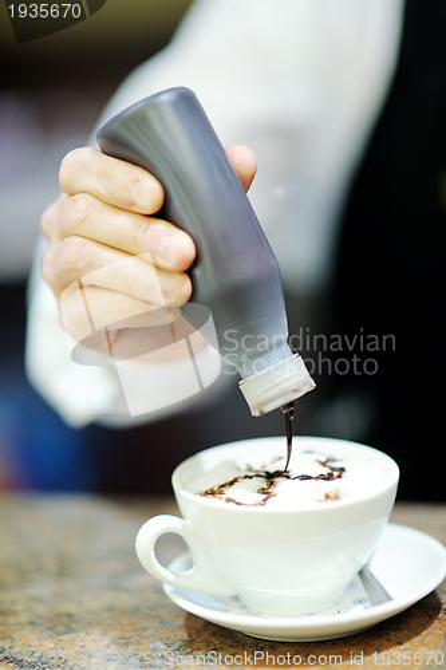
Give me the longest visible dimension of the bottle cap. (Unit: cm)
3.4 cm
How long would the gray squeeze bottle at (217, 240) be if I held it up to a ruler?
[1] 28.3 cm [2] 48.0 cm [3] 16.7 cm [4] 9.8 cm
3
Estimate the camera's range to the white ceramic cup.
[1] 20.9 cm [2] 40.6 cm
2
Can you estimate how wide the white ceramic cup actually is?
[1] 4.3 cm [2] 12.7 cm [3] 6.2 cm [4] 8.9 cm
4
